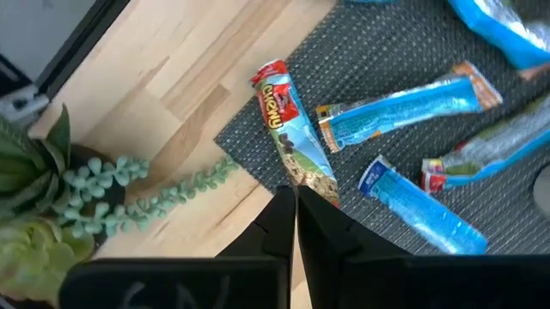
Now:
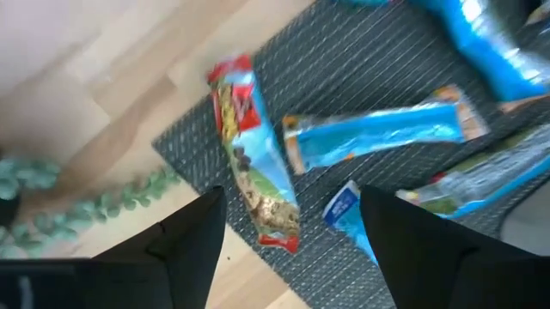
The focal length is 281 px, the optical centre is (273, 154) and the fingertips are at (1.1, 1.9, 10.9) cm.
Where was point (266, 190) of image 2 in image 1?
[308, 167]
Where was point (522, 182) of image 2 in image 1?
[542, 141]
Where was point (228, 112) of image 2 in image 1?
[271, 107]
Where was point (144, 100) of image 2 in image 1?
[205, 105]
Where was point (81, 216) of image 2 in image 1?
[168, 199]
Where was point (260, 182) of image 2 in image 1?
[303, 160]
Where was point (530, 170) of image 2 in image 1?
[548, 129]
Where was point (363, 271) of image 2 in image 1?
[400, 234]
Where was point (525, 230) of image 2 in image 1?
out of view
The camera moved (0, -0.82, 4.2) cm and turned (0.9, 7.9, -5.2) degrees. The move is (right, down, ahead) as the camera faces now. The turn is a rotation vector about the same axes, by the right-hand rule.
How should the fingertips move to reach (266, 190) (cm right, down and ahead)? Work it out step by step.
In image 1: (308, 167)
Lens distortion: small
Corrected for the turn = (308, 167) rotated by (-0.9, -7.9, 5.2) degrees = (268, 173)
Shift in y = 173 - 190 = -17 px
Pixels from centre = 173 - 154 = 19 px
Depth = (focal length * move down - pixels from centre * move ahead) / shift = (281 * (-0.82) - 19 * 4.2) / (-17) = (-230.42 - 79.8) / (-17) = -310.22 / (-17) = 18.2 cm
Right of the camera = (x - centre x) * depth / focal length = (266 - 273) * 18.2 / 281 = -0.5 cm
Down from the camera = (y - centre y) * depth / focal length = (190 - 154) * 18.2 / 281 = 2.3 cm
Offset = (right, down, depth) - fingertips = (-0.5, 2.3, 18.2) - (1.1, 1.9, 10.9) = (-1.6, 0.4, 7.3) cm
Between the fingers? no
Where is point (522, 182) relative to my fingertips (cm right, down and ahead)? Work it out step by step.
In image 1: (542, 141)
Lens distortion: small
Corrected for the turn = (542, 141) rotated by (-0.9, -7.9, 5.2) degrees = (476, 167)
Shift in x = 476 - 522 = -46 px
Pixels from centre = 476 - 273 = 203 px
Depth = (focal length * move right - pixels from centre * move ahead) / shift = (281 * 0 - 203 * 4.2) / (-46) = (0 - 852.6) / (-46) = -852.6 / (-46) = 18.5 cm
Right of the camera ~ 16.6 cm
Down from the camera ~ 1.9 cm
Offset = (right, down, depth) - fingertips = (16.6, 1.9, 18.5) - (1.1, 1.9, 10.9) = (15.5, 0.0, 7.6) cm
Between the fingers? no
